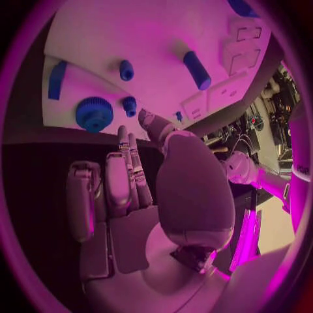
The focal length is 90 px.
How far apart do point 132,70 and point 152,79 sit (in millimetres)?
43

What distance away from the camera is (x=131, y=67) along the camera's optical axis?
62 mm

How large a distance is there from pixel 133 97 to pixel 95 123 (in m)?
0.066

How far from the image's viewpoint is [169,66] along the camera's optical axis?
85 mm

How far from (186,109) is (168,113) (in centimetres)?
4.5

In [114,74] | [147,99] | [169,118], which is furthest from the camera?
[169,118]

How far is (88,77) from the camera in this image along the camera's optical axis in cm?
6.4

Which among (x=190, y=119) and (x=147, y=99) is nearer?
(x=147, y=99)

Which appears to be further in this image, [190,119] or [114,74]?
[190,119]

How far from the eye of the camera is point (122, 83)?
9.0cm

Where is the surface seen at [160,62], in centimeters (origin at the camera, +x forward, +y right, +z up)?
(7.8, 0.8, 8.4)

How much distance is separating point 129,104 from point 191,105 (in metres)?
0.141

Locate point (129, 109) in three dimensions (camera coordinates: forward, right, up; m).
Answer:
(0.117, -0.034, 0.053)

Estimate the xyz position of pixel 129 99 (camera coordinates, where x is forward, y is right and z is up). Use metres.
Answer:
(0.116, -0.036, 0.067)

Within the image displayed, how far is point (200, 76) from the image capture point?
66 millimetres

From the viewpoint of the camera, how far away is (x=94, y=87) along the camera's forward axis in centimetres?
8.0

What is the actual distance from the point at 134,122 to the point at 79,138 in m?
0.135

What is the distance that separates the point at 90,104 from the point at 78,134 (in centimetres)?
10.1

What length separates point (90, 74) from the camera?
6.2cm

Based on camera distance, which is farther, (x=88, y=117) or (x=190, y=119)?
(x=190, y=119)

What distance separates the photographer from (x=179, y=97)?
0.154 metres

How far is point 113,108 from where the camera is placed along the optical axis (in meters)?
0.129

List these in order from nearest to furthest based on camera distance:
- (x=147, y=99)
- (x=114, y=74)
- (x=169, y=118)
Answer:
(x=114, y=74)
(x=147, y=99)
(x=169, y=118)
